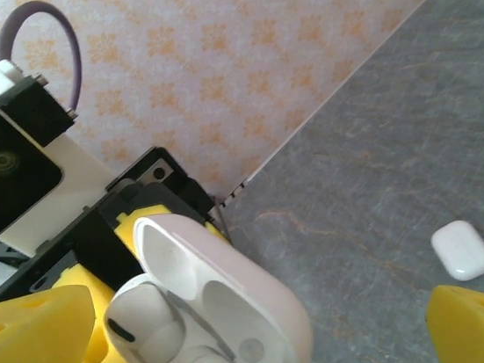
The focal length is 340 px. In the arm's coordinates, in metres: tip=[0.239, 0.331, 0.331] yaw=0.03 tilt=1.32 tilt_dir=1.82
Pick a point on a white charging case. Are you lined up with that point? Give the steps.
White charging case: pixel (233, 306)
Going straight down, the gripper lands at: (260, 301)
Offset right in the picture ≈ 0.005 m (measured parallel to the ground, though from here the point appears left of the landing spot)
Offset up in the picture ≈ -0.008 m
Picture right, in the arm's axes = (cos(yaw), sin(yaw)) = (cos(0.03), sin(0.03)) = (1.000, 0.030)
Picture up, in the arm's axes = (-sin(yaw), cos(yaw)) = (-0.030, 1.000)
Move = offset right × picture right + offset up × picture up = 0.005 × (1.000, 0.030) + (-0.008) × (-0.030, 1.000) = (0.005, -0.008) m
New position = tip + move = (0.239, 0.331) + (0.005, -0.008) = (0.244, 0.323) m
Length of the move = √(0.005² + (-0.008)²) = 0.009 m
Lined up (within 0.02 m)? 0.009 < 0.02, so yes
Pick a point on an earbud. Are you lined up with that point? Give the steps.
Earbud: pixel (141, 320)
Going straight down, the gripper lands at: (260, 301)
Offset right in the picture ≈ -0.021 m
Offset up in the picture ≈ -0.006 m
Picture right, in the arm's axes = (cos(yaw), sin(yaw)) = (cos(0.03), sin(0.03)) = (1.000, 0.030)
Picture up, in the arm's axes = (-sin(yaw), cos(yaw)) = (-0.030, 1.000)
Move = offset right × picture right + offset up × picture up = -0.021 × (1.000, 0.030) + (-0.006) × (-0.030, 1.000) = (-0.021, -0.007) m
New position = tip + move = (0.239, 0.331) + (-0.021, -0.007) = (0.218, 0.324) m
Length of the move = √((-0.021)² + (-0.007)²) = 0.022 m
Lined up (within 0.02 m)? 0.022 ≥ 0.02, so no
